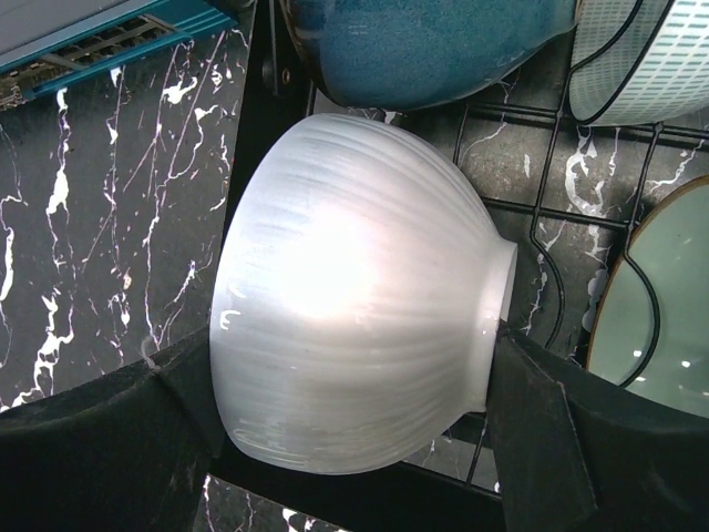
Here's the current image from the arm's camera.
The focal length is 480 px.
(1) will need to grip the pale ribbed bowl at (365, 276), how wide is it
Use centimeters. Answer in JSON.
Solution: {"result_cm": 6.9}
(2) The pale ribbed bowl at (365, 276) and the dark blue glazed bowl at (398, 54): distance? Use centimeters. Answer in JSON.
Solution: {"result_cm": 6.0}
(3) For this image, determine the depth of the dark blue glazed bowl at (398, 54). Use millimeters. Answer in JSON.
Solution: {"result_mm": 125}
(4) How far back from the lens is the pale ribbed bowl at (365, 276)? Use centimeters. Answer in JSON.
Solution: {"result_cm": 11.1}
